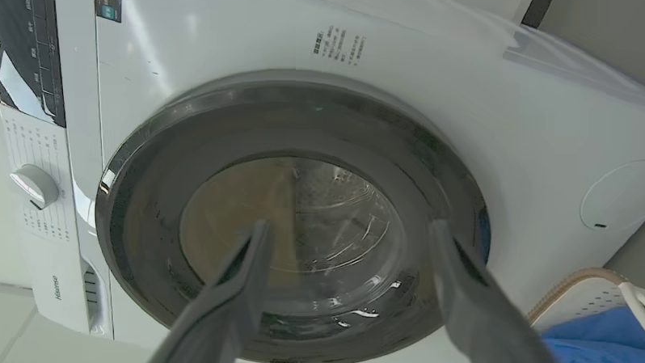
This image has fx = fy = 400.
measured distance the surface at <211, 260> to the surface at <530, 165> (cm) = 44.5
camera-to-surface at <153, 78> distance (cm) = 42.5
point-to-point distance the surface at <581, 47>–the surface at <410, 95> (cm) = 58.4
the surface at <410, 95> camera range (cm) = 42.6
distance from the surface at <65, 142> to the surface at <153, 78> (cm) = 14.9
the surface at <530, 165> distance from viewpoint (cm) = 47.0
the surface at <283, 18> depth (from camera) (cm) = 38.8
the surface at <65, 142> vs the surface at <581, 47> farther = surface at <581, 47>
